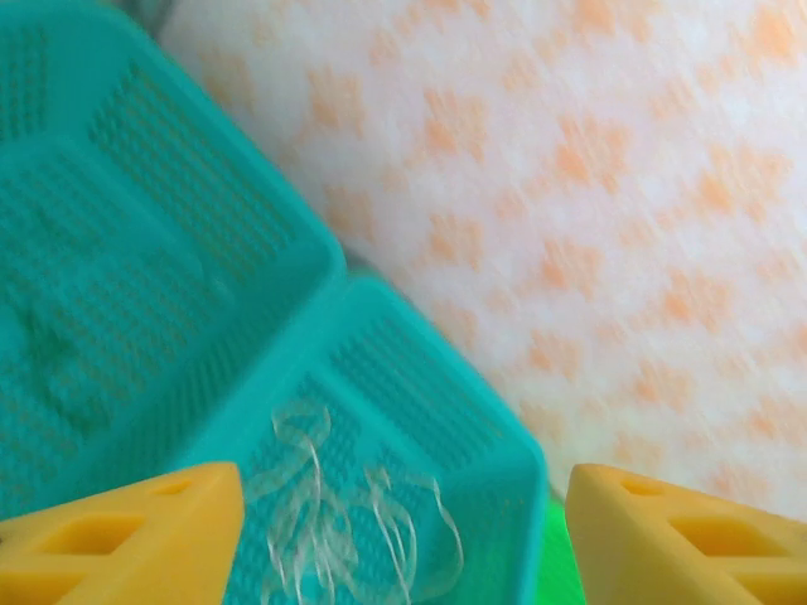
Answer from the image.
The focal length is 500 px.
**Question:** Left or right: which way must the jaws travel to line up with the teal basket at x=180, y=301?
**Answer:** Easy: left.

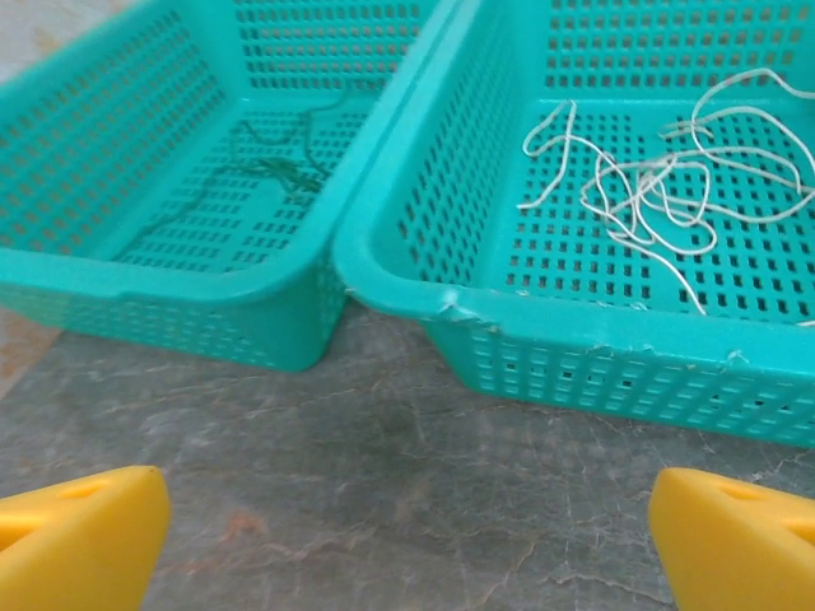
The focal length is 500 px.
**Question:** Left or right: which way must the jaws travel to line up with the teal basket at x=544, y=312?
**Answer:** Easy: right.

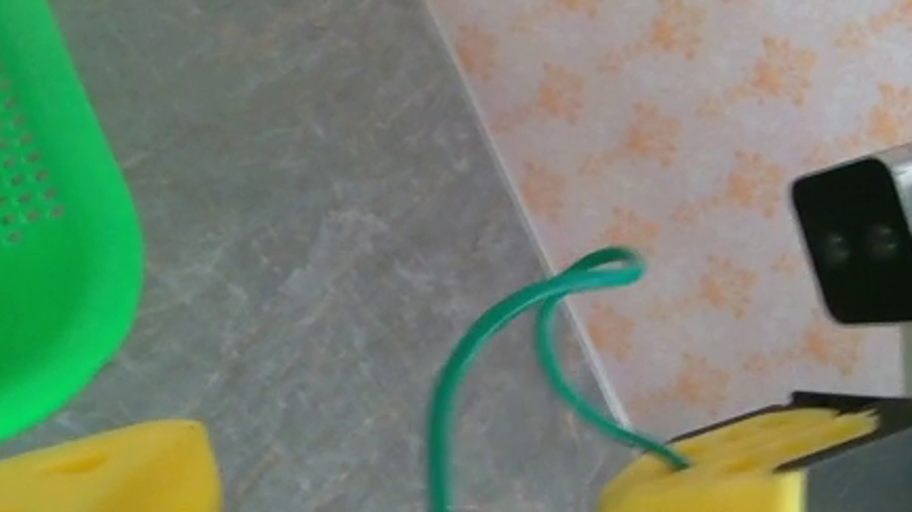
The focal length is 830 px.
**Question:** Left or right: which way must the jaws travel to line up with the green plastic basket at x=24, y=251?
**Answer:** Easy: left.

